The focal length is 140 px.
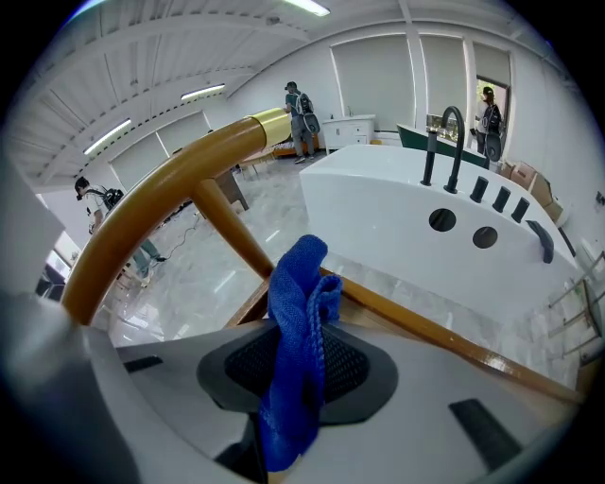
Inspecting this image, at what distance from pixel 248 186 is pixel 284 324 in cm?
293.5

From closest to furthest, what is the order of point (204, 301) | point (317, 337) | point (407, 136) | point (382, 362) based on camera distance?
point (382, 362) < point (317, 337) < point (204, 301) < point (407, 136)

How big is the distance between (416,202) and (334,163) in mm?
468

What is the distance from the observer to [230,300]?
967mm

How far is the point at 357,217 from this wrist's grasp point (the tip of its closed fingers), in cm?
66.3

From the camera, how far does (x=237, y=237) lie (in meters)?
0.104

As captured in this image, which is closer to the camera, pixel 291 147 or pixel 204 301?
pixel 204 301

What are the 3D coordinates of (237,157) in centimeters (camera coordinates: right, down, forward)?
(-4.1, -6.1, 8.0)

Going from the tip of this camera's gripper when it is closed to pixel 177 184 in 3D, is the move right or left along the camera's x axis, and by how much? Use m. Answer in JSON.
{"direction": "left", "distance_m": 0.061}

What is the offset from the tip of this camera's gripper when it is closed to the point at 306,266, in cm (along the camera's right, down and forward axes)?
(1.2, -4.1, 0.1)

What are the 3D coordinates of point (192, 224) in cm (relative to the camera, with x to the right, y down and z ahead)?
(-183.6, -44.4, 209.3)

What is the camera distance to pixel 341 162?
68.4cm

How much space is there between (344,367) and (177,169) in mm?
144

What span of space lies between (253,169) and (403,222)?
12.358 ft

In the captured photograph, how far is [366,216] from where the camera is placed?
630 millimetres

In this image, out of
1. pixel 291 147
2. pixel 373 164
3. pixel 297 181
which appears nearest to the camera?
pixel 373 164

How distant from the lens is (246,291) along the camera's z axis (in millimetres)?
986

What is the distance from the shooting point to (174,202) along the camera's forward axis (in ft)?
0.212

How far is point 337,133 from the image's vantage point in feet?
7.717

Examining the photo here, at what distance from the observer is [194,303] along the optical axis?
1.014 metres

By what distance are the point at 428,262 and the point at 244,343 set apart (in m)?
0.804

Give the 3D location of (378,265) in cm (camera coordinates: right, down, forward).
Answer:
(46.8, 8.8, 78.8)

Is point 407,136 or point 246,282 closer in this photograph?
point 246,282

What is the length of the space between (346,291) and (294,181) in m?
2.291

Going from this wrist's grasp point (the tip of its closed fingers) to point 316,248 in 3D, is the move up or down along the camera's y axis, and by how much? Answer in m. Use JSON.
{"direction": "up", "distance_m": 0.055}

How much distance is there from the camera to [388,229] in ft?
1.950

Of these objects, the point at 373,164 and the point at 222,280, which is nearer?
the point at 373,164
